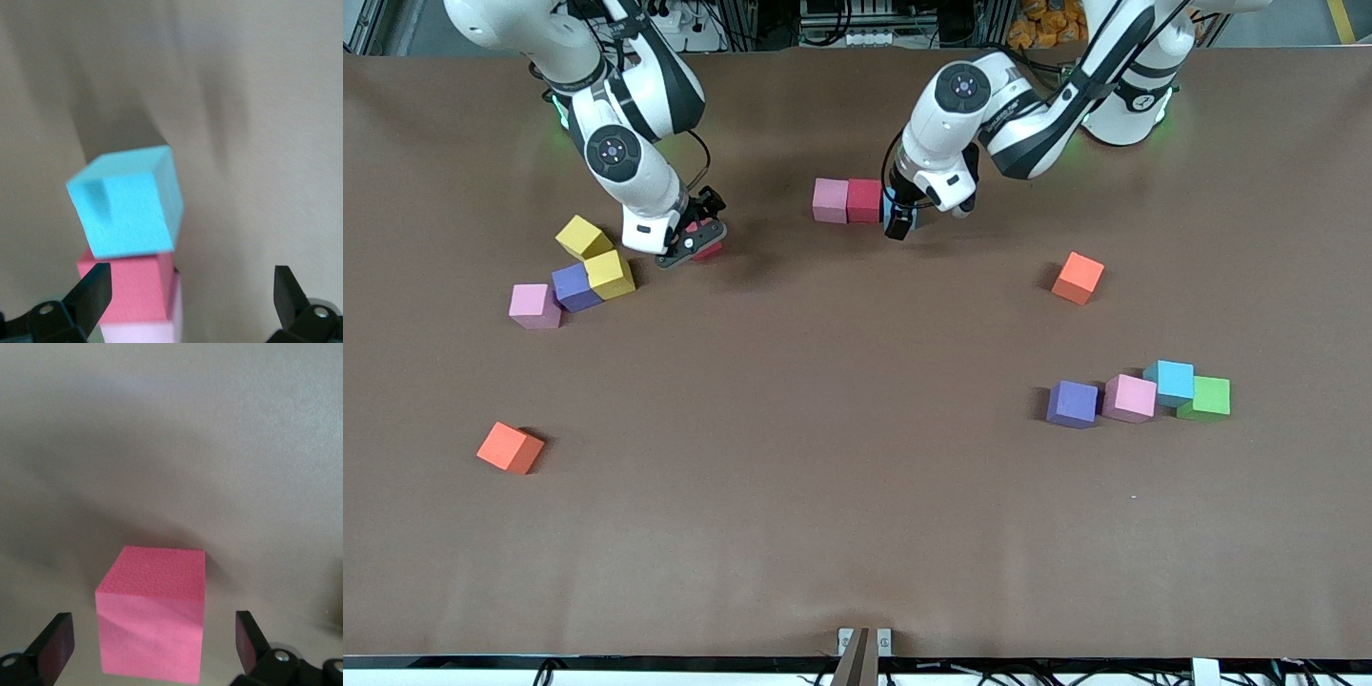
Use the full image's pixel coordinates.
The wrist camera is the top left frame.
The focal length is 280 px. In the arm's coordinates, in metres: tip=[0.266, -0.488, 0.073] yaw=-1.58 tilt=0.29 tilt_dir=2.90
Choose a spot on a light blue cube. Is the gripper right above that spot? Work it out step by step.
Light blue cube: at (126, 201)
Going straight down, the gripper lands at: (205, 210)
Error right in the image ~ -0.043 m
Error up in the image ~ 0.041 m
Image right, in the arm's axes = (cos(yaw), sin(yaw)) = (cos(-1.58), sin(-1.58)) = (-0.009, -1.000)
Image up, in the arm's axes = (-sin(yaw), cos(yaw)) = (1.000, -0.009)
Move = error right * image right + error up * image up = -0.043 * (-0.009, -1.000) + 0.041 * (1.000, -0.009) = (0.041, 0.043) m
Target = tip + move = (0.266, -0.488) + (0.041, 0.043) = (0.307, -0.445) m
Length of the move = sqrt(0.041**2 + 0.043**2) = 0.059 m
Lined up (within 0.02 m)? 0.059 >= 0.02, so no
